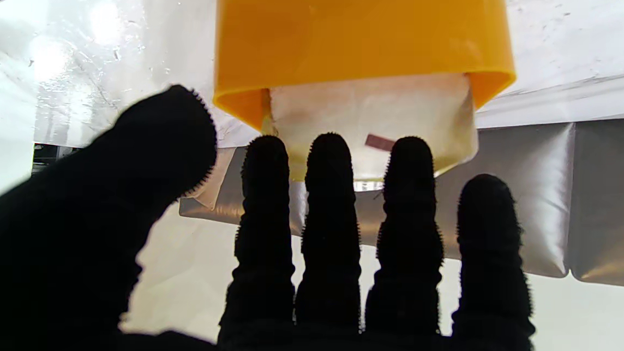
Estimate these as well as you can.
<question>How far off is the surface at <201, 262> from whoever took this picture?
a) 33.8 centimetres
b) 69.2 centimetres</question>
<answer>b) 69.2 centimetres</answer>
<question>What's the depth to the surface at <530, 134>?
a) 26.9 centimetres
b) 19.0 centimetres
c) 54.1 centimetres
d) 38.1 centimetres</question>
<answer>d) 38.1 centimetres</answer>
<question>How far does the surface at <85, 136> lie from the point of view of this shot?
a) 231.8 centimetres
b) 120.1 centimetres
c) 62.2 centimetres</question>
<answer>c) 62.2 centimetres</answer>
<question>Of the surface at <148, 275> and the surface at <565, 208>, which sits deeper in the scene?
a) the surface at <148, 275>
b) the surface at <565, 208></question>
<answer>a) the surface at <148, 275></answer>
